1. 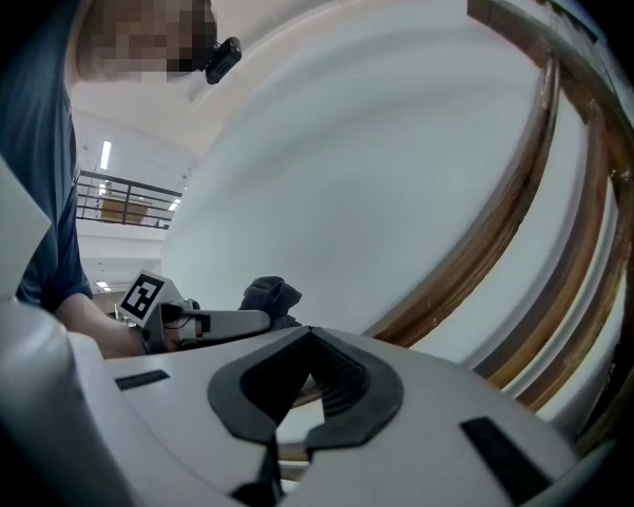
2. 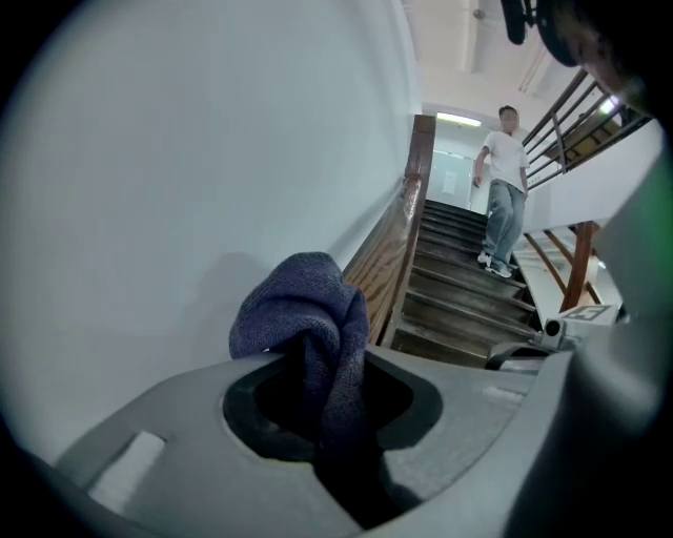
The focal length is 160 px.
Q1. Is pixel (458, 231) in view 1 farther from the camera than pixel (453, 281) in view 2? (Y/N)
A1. N

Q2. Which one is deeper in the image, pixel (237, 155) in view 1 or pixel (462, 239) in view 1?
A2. pixel (237, 155) in view 1

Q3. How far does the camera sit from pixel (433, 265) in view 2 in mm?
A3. 1278

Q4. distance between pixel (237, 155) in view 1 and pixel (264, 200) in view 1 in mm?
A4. 264

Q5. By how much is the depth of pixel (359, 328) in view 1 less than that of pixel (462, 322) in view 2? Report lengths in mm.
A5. 646

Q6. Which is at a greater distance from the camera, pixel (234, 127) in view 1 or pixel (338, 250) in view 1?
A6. pixel (234, 127) in view 1

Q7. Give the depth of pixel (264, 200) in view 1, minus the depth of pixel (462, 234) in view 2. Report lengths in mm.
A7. -1201

